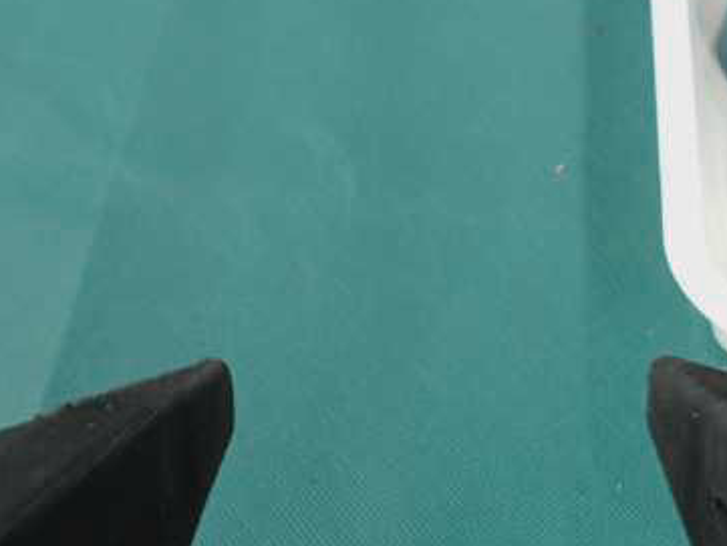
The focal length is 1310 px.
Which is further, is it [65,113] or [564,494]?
[65,113]

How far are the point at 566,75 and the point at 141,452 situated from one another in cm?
30.6

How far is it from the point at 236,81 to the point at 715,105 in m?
0.15

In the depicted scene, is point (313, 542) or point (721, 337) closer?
point (313, 542)

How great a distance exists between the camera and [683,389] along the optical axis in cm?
13.8

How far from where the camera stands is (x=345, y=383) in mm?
331

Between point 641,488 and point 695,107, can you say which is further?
point 695,107

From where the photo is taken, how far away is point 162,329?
1.107 ft

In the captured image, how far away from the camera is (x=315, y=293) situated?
13.72 inches

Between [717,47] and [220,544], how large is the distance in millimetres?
230

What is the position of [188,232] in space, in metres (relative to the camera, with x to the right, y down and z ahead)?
(-0.047, -0.011, 0.358)

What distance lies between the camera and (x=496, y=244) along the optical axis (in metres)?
0.36

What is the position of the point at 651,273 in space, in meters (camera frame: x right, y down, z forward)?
(0.080, 0.000, 0.361)

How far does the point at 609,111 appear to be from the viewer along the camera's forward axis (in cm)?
40.0

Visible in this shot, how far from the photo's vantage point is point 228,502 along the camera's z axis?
0.31m

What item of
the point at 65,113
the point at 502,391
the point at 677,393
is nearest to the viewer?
the point at 677,393

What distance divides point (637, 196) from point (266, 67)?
0.12 m

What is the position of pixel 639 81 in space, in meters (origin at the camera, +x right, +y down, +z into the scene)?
(0.086, -0.060, 0.410)

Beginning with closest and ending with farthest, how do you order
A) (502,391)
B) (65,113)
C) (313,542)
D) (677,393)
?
(677,393) < (313,542) < (502,391) < (65,113)

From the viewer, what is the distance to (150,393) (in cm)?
13.5

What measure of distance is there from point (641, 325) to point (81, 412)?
0.24 meters

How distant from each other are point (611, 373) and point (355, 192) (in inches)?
3.53

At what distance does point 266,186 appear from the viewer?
37.1cm
